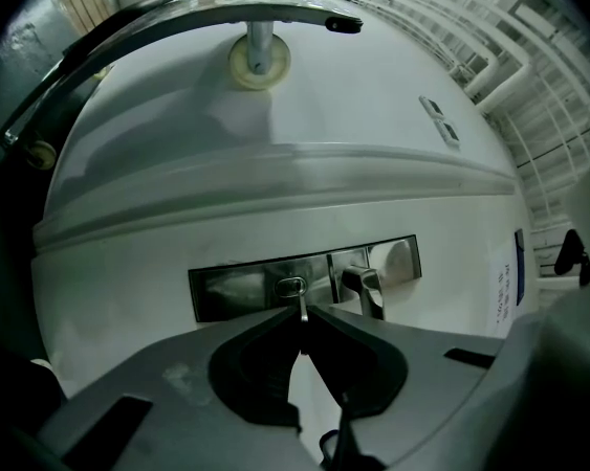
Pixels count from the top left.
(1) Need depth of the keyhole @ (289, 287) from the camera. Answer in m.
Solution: Looks like 0.178 m.
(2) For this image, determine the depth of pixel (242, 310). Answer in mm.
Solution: Maybe 172 mm.
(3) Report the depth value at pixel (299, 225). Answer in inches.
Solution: Its depth is about 7.8 in.
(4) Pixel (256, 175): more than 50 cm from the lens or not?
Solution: no
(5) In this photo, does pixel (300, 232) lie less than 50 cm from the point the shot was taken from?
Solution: yes
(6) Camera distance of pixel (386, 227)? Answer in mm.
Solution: It's roughly 207 mm from the lens.
